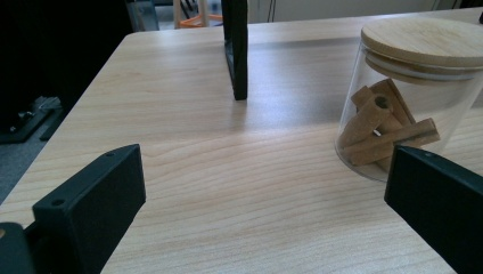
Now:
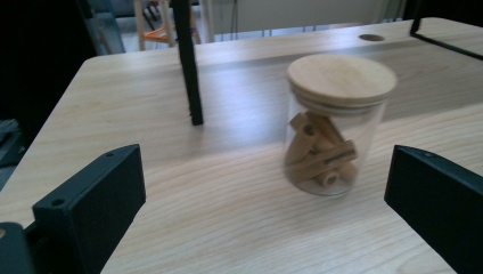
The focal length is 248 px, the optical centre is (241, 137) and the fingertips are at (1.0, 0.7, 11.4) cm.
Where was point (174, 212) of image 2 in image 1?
[215, 185]
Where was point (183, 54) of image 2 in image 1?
[232, 19]
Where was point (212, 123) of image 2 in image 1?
[255, 99]
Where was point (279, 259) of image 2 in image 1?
[339, 247]
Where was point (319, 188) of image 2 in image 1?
[382, 175]
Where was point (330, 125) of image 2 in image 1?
[401, 103]
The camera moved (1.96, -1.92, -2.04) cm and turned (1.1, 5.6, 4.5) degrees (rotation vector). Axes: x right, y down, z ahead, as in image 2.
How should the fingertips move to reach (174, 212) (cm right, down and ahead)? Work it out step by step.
Match in image 1: (215, 185)
Lens distortion: small
With the camera's turn undone = (215, 185) rotated by (-1.1, -5.6, -4.5) degrees = (194, 194)
Parallax in x = 194 - 174 = 20 px
Pixels from centre = 194 - 241 = -47 px
Depth = (focal length * move right - pixels from centre * move ahead) / parallax = (248 * 1.96 - (-47) * (-2.04)) / 20 = (486.08 - 95.88) / 20 = 390.2 / 20 = 19.5 cm
Right of the camera = (x - centre x) * depth / focal length = (174 - 241) * 19.5 / 248 = -5.3 cm
Down from the camera = (y - centre y) * depth / focal length = (212 - 137) * 19.5 / 248 = 5.9 cm
From the fingertips = (right, down, depth) - fingertips = (-5.3, 5.9, 19.5) - (1.0, 0.7, 11.4) = (-6.3, 5.2, 8.1) cm
Between the fingers? no
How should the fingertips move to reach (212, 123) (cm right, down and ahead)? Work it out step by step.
Match in image 1: (255, 99)
Lens distortion: small
With the camera's turn undone = (255, 99) rotated by (-1.1, -5.6, -4.5) degrees = (228, 104)
Parallax in y = 104 - 123 = -19 px
Pixels from centre = 104 - 137 = -33 px
Depth = (focal length * move down - pixels from centre * move ahead) / parallax = (248 * (-1.92) - (-33) * (-2.04)) / (-19) = (-476.16 - 67.32) / (-19) = -543.48 / (-19) = 28.6 cm
Right of the camera = (x - centre x) * depth / focal length = (212 - 241) * 28.6 / 248 = -3.3 cm
Down from the camera = (y - centre y) * depth / focal length = (123 - 137) * 28.6 / 248 = -1.6 cm
From the fingertips = (right, down, depth) - fingertips = (-3.3, -1.6, 28.6) - (1.0, 0.7, 11.4) = (-4.3, -2.3, 17.2) cm
Between the fingers? no
